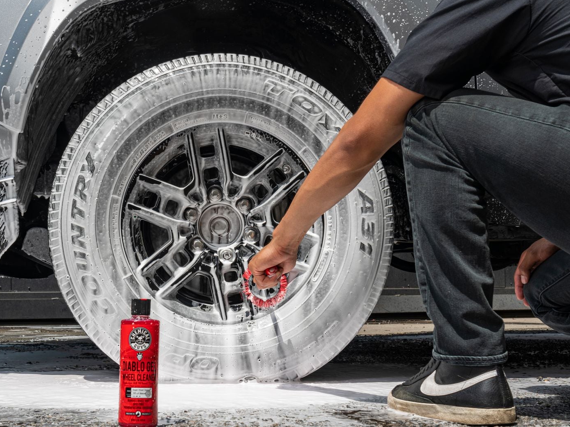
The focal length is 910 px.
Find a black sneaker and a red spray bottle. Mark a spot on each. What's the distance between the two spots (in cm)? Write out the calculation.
Black sneaker: at (457, 394), depth ≈ 179.0 cm
Red spray bottle: at (138, 368), depth ≈ 173.6 cm
Gap across the image ≈ 62.9 cm
Depth gap = 179.0 − 173.6 = 5.4 cm
Straight-line distance = √(gap across the image² + depth gap²) = √(62.9² + 5.4²) = 63.1 cm
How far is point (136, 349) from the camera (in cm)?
175.1
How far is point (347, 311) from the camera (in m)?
2.164
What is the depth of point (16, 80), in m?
2.135
